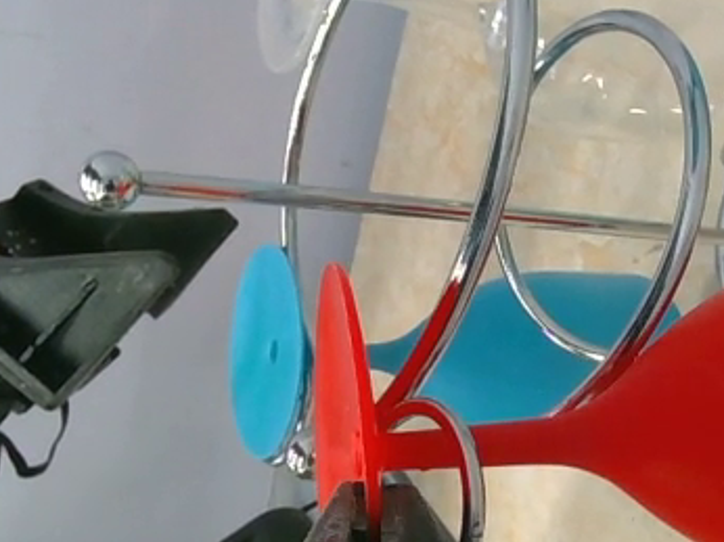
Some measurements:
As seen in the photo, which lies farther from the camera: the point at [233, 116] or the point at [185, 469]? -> The point at [185, 469]
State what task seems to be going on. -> The gripper seems to be placing a red goblet on a wire rack or removing it.
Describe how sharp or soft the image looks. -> Slightly soft and low-resolution
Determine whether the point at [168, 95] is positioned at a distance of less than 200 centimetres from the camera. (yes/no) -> Yes
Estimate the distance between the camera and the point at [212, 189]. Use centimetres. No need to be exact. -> About 22 centimetres
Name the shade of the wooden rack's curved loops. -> The rack is shiny metal, silver-coloured
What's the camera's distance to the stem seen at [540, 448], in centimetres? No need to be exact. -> About 16 centimetres
